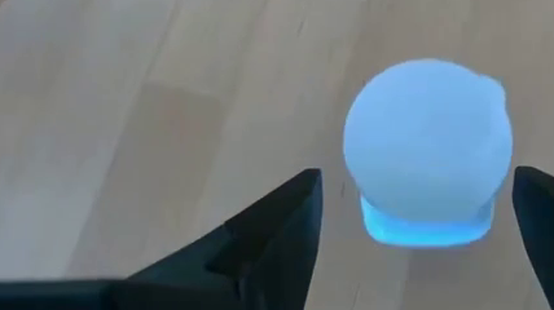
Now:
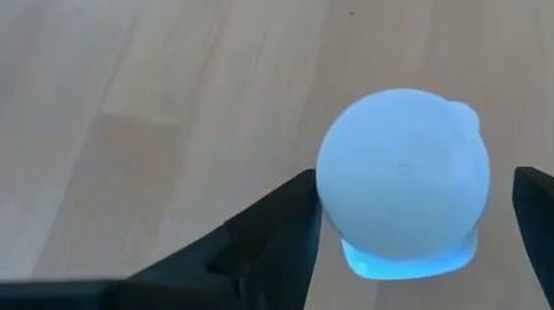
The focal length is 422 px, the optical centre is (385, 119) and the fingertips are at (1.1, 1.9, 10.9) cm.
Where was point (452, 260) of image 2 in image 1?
[468, 230]
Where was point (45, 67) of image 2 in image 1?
[93, 39]
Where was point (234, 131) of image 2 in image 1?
[273, 105]
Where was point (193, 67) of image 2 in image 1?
[236, 42]
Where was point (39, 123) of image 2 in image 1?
[87, 94]
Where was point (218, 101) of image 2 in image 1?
[258, 75]
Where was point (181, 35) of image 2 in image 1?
[225, 11]
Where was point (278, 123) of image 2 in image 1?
[315, 99]
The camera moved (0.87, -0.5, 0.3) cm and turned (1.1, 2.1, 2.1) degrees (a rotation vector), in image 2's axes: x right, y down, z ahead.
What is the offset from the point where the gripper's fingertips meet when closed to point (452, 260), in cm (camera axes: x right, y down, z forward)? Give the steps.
In image 1: (468, 230)
Lens distortion: small
With the camera's turn undone = (468, 230) rotated by (-1.1, -2.1, -2.1) degrees = (457, 235)
Shift in y = 235 - 260 = -25 px
Pixels from centre = 235 - 119 = 116 px
Depth = (focal length * move down - pixels from centre * move ahead) / shift = (422 * (-0.5) - 116 * 0.3) / (-25) = (-211 - 34.8) / (-25) = -245.8 / (-25) = 9.8 cm
Right of the camera = (x - centre x) * depth / focal length = (452 - 385) * 9.8 / 422 = 1.6 cm
Down from the camera = (y - centre y) * depth / focal length = (260 - 119) * 9.8 / 422 = 3.3 cm
Offset = (right, down, depth) - fingertips = (1.6, 3.3, 9.8) - (1.1, 1.9, 10.9) = (0.5, 1.4, -1.1) cm
Between the fingers? yes
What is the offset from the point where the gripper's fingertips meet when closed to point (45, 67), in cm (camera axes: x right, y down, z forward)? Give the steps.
In image 1: (93, 39)
Lens distortion: small
With the camera's turn undone = (93, 39) rotated by (-1.1, -2.1, -2.1) degrees = (68, 57)
Shift in x = 68 - 45 = 23 px
Pixels from centre = 68 - 385 = -317 px
Depth = (focal length * move right - pixels from centre * move ahead) / shift = (422 * 0.87 - (-317) * 0.3) / 23 = (367.14 - (-95.1)) / 23 = 462.24 / 23 = 20.1 cm
Right of the camera ≈ -16.4 cm
Down from the camera ≈ -2.5 cm
Offset = (right, down, depth) - fingertips = (-16.4, -2.5, 20.1) - (1.1, 1.9, 10.9) = (-17.5, -4.4, 9.2) cm
Between the fingers? no
